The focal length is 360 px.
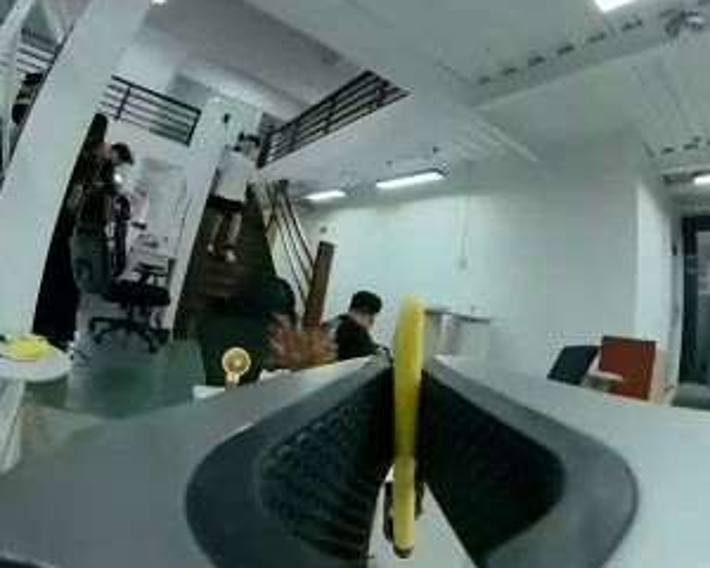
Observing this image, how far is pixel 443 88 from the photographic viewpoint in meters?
2.302

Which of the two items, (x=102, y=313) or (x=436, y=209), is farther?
(x=436, y=209)

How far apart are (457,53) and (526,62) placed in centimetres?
50.4

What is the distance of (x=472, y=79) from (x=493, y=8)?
785 mm

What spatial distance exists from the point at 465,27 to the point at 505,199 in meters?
2.078

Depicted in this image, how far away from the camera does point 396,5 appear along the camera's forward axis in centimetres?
174.1

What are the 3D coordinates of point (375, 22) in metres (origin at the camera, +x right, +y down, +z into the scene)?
(0.089, -1.675, 1.907)

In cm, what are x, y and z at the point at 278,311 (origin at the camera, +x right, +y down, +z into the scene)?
(-32.7, 12.1, 157.6)

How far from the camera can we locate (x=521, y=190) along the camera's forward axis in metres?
3.323

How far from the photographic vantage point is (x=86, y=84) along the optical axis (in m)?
1.204

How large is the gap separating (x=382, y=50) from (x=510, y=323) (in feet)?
8.872

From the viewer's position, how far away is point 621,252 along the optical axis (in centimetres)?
250.3

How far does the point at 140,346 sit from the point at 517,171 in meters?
3.926

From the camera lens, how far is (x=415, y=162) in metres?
4.253

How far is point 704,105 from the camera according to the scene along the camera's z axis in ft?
5.754

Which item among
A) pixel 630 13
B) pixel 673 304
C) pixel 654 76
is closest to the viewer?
pixel 630 13

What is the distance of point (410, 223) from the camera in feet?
15.180

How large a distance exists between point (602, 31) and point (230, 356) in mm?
2503

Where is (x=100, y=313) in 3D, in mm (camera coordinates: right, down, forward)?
(-2380, 386, 3178)

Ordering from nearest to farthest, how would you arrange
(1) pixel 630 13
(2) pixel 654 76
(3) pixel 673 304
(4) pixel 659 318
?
(1) pixel 630 13, (2) pixel 654 76, (4) pixel 659 318, (3) pixel 673 304

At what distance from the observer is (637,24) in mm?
1299

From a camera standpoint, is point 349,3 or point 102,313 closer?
point 349,3

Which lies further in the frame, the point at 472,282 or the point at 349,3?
the point at 472,282
